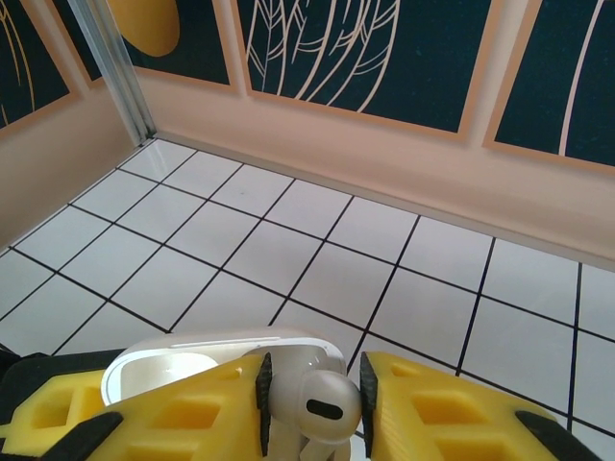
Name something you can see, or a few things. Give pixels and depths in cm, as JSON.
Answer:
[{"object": "white earbud", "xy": [325, 400], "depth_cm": 8.5}]

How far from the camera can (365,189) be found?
0.58 m

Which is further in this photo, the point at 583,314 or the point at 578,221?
the point at 578,221

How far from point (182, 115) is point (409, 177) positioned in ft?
1.42

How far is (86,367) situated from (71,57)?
26.46 inches

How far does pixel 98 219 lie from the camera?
1.861ft

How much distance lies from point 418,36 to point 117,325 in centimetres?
47.3

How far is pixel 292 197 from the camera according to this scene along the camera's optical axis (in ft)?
1.88

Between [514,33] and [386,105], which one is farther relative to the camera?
[386,105]

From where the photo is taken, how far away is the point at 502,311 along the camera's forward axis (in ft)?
1.38

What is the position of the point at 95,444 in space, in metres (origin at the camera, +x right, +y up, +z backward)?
(-0.031, -0.031, -0.055)

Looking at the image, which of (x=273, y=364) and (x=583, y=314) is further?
(x=583, y=314)

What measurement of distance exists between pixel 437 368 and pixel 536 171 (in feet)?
0.87

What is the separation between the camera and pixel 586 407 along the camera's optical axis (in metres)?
0.35

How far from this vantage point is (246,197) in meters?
0.58

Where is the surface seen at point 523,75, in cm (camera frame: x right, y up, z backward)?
(22.5, 16.6, -39.2)

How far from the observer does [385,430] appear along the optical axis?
0.07 metres

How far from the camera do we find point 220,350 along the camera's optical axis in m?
0.09
